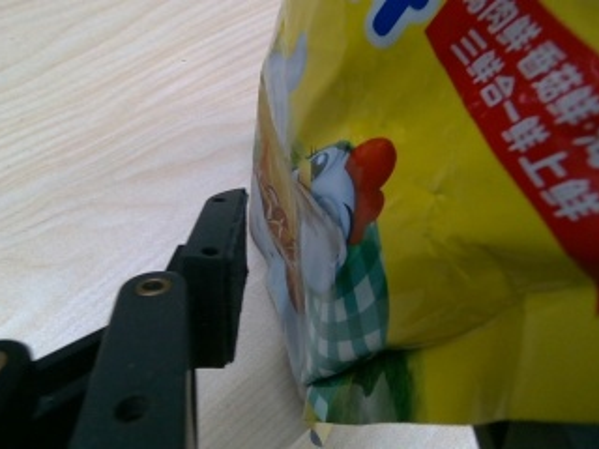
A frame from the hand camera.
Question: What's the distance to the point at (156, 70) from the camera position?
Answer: Depth: 21.0 centimetres.

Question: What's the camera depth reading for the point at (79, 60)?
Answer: I'd estimate 20.6 centimetres.

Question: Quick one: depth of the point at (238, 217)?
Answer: Approximately 9.7 centimetres.

